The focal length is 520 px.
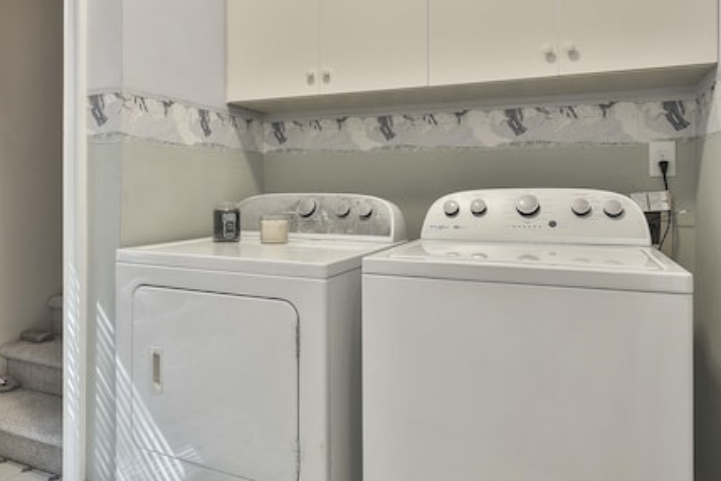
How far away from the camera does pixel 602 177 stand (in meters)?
1.87

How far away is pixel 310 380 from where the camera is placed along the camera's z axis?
1.34 meters

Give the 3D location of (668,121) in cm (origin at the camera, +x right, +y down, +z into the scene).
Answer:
(104, -41, 178)

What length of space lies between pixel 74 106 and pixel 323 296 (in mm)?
1076

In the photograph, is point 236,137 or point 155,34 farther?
point 236,137

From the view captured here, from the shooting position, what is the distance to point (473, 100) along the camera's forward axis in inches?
78.0

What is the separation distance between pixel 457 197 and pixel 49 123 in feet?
7.93

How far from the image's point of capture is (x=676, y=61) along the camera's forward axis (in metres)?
1.48

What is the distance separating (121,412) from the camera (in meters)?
1.62

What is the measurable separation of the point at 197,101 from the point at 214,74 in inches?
6.1

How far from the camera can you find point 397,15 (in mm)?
1760

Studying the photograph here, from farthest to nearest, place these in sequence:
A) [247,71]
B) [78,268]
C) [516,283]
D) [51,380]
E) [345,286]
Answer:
[51,380]
[247,71]
[78,268]
[345,286]
[516,283]

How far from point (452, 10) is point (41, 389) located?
2.49 metres

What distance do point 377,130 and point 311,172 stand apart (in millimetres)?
351

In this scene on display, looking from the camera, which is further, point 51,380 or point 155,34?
point 51,380

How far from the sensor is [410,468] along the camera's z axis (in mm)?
1283

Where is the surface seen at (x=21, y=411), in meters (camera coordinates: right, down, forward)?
(-1.45, 0.72, 2.24)

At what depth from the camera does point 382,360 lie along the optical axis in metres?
1.28

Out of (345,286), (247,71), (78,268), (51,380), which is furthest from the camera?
(51,380)

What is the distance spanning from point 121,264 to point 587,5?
1622 mm

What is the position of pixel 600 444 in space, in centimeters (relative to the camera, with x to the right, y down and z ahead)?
(49, 41, 112)

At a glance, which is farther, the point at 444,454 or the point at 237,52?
the point at 237,52

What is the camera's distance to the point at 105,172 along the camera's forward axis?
1.64m
